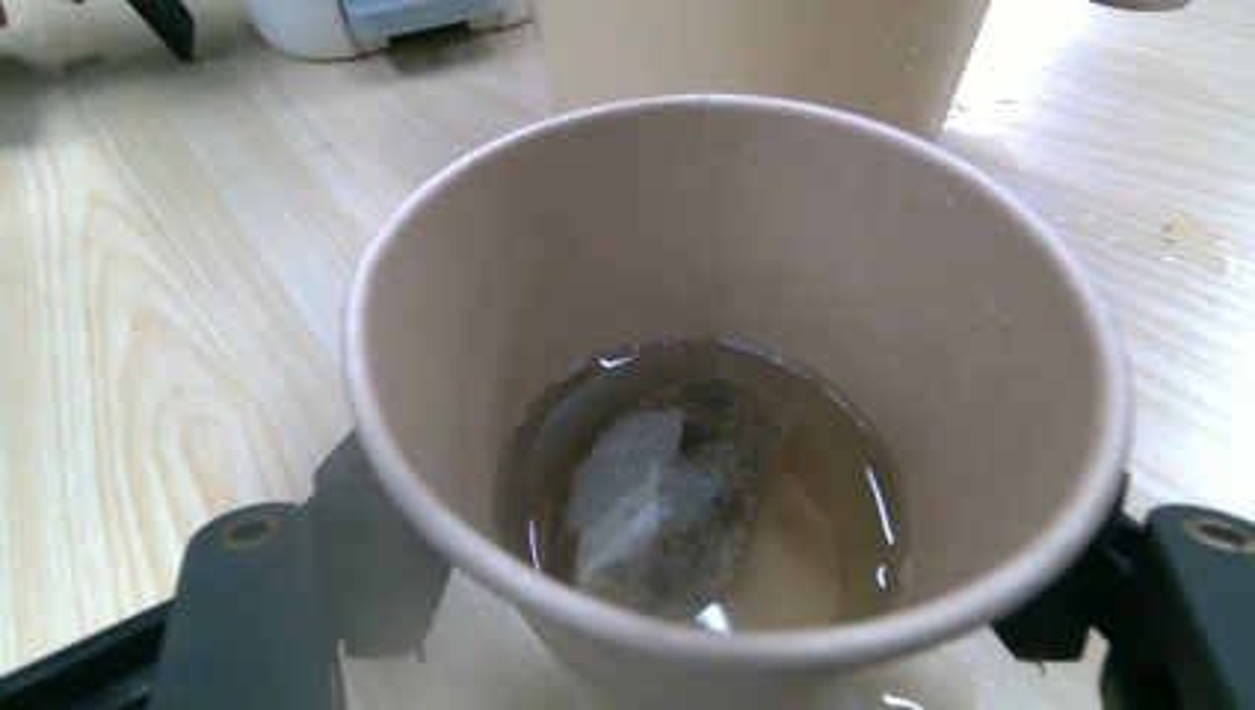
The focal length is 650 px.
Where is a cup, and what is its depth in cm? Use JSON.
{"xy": [865, 57], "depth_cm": 15.6}
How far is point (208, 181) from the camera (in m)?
0.24
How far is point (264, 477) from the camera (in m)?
0.15
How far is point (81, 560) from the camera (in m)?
0.14
